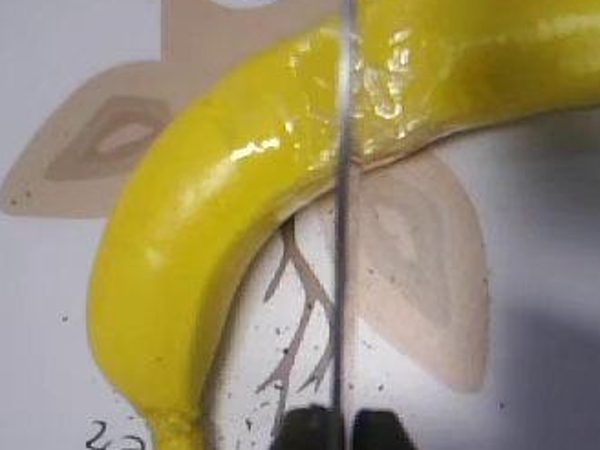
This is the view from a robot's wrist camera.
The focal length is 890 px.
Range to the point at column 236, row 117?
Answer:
around 198 mm
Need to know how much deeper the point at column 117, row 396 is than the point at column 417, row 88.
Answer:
around 42 mm
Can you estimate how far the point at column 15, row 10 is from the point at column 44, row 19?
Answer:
around 10 mm
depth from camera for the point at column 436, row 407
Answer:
around 203 mm
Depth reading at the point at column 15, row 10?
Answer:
around 243 mm
